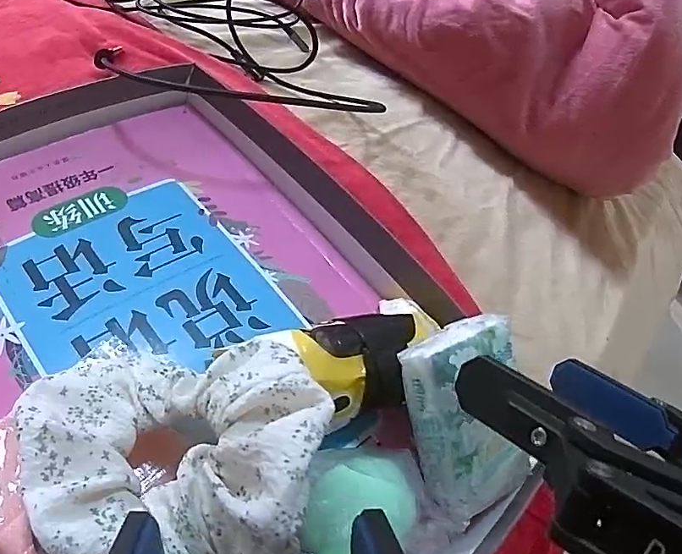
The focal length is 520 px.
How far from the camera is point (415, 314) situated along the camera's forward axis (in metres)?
0.23

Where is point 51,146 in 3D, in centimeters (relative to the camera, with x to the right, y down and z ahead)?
(-15.6, -8.1, 25.3)

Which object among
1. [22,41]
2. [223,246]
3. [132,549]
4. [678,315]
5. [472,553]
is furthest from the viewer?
[678,315]

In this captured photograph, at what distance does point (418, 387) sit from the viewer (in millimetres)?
189

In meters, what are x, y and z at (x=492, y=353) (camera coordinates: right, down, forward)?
(0.062, 0.029, 0.204)

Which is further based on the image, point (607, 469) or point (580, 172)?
point (580, 172)

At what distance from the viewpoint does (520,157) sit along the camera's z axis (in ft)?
1.52

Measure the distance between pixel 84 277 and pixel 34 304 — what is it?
0.03 meters

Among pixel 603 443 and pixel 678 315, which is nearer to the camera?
pixel 603 443

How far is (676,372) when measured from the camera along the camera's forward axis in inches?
53.67

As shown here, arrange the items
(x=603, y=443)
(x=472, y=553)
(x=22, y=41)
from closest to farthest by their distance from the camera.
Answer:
(x=603, y=443), (x=472, y=553), (x=22, y=41)

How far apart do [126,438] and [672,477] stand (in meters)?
0.15

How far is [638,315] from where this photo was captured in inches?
17.32

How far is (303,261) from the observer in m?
0.27

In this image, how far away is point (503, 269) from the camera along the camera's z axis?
350 mm

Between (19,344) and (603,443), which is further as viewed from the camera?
(19,344)

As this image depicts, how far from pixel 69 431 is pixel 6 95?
272 millimetres

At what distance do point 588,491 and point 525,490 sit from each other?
0.374 feet

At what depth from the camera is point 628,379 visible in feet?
1.35

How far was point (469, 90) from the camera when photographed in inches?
17.30

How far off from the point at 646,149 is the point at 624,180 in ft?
0.14

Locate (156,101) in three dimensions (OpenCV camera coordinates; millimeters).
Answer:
(-109, -115, 300)
